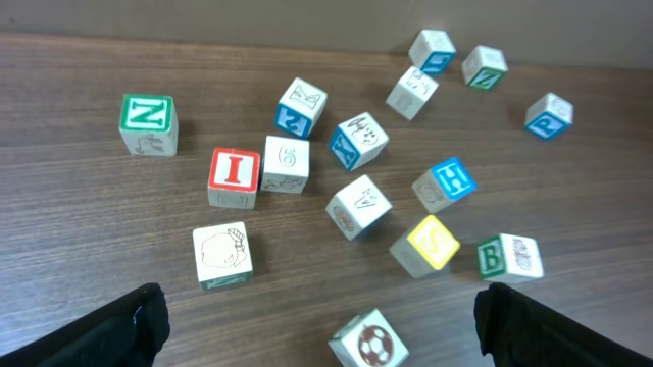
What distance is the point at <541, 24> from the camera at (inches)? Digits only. 14.4
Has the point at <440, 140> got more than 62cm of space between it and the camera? no
